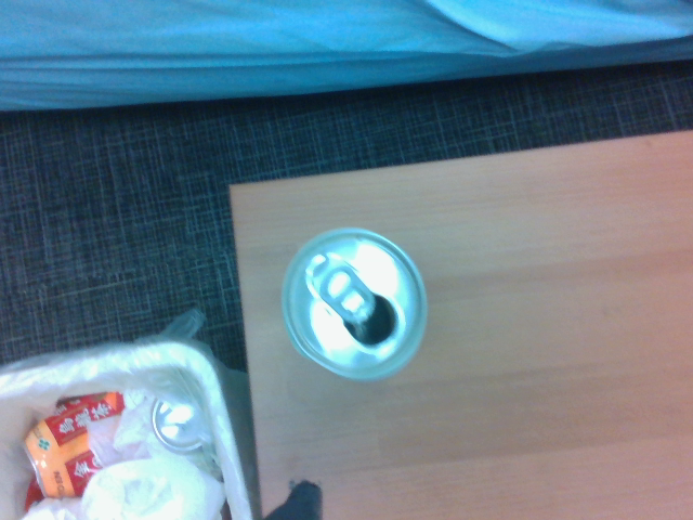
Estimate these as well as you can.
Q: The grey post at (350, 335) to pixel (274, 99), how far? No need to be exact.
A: I can't see the grey post here.
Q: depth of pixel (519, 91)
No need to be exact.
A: 90 cm
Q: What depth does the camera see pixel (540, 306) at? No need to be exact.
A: 39 cm
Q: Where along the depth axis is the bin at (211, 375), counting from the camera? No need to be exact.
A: 47 cm
